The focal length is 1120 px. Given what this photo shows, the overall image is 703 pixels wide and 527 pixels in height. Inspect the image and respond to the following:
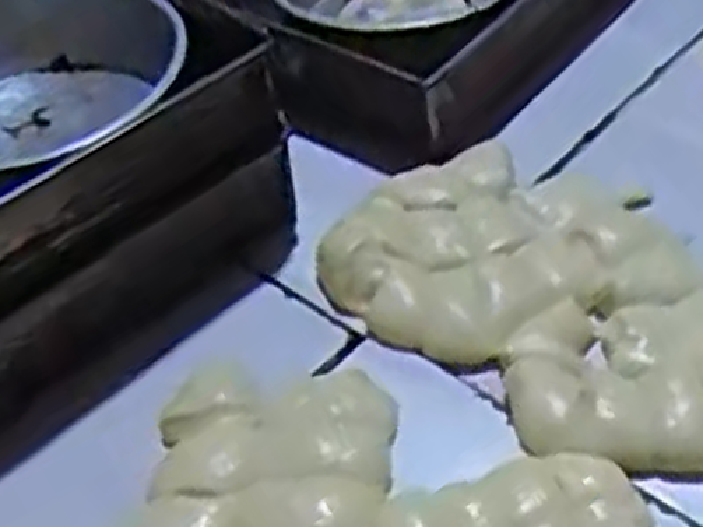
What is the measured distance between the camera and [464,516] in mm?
449

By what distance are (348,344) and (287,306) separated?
1.70 inches

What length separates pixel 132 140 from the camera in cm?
49.9

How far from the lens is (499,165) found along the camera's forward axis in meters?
0.60

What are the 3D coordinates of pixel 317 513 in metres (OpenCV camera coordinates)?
(-0.014, 0.104, 0.466)

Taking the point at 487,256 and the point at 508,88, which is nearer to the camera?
the point at 487,256

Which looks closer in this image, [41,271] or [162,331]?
[41,271]

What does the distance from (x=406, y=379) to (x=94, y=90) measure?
241 mm

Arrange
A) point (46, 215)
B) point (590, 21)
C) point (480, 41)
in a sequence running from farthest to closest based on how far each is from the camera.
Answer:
point (590, 21) > point (480, 41) > point (46, 215)

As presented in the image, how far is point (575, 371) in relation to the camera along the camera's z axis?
1.668 ft

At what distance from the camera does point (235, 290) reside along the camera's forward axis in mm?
577

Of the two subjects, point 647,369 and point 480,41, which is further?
point 480,41

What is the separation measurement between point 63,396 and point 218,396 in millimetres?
77

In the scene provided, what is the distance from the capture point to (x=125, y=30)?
62.9cm

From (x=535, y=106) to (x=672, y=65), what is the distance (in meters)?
0.09

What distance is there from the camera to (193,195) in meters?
0.54

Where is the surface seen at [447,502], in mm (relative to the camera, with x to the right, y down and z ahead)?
(40, 98, 457)

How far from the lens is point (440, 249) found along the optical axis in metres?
0.56

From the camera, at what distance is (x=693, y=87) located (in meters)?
0.66

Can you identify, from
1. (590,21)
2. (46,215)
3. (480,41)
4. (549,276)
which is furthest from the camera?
(590,21)

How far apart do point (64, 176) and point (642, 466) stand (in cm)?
27.5

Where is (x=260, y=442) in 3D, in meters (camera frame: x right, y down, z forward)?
(-0.039, 0.079, 0.495)

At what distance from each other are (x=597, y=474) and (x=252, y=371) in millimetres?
167
